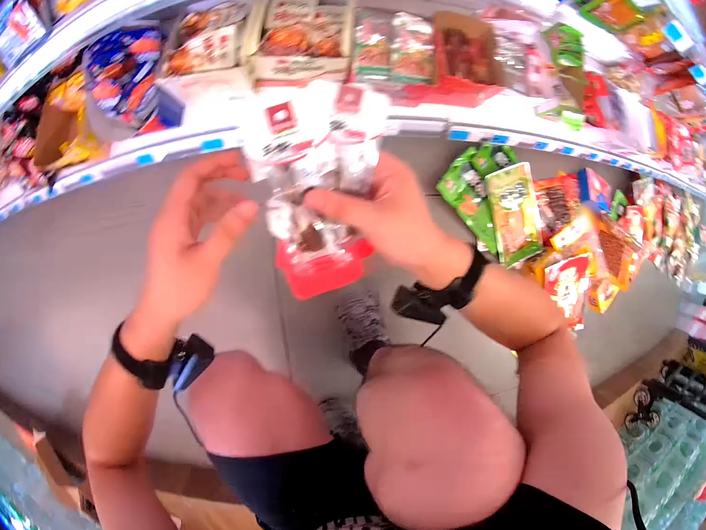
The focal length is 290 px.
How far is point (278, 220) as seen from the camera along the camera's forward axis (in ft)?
0.811

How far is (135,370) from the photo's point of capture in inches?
8.08

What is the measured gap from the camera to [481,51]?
424 mm

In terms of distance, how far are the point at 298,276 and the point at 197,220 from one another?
0.364ft

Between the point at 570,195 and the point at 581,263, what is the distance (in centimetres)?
22.0

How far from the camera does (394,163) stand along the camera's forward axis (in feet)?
0.789

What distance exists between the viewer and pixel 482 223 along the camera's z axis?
644 millimetres

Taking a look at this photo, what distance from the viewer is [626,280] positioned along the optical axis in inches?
25.52

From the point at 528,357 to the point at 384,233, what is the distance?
24.8 centimetres

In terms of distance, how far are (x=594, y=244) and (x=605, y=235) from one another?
0.111 metres

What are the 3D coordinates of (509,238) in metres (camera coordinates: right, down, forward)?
(0.400, -0.066, 0.661)

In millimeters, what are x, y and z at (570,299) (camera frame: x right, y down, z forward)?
(620, 103, 650)

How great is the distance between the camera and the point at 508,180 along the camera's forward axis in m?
0.615

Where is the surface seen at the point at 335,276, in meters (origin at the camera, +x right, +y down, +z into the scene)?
(-0.017, 0.010, 0.272)

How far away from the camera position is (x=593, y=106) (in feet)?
1.433

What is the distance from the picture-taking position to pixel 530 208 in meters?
0.642
